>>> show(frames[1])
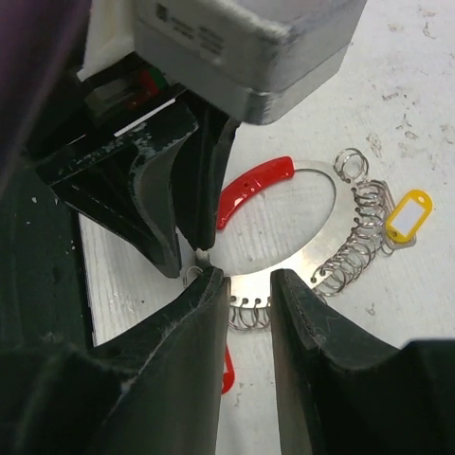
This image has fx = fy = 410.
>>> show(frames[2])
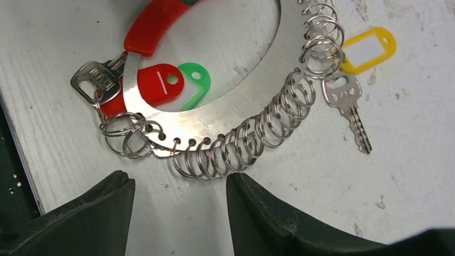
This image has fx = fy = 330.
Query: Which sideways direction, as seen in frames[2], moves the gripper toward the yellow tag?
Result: right
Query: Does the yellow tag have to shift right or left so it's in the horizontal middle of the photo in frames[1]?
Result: left
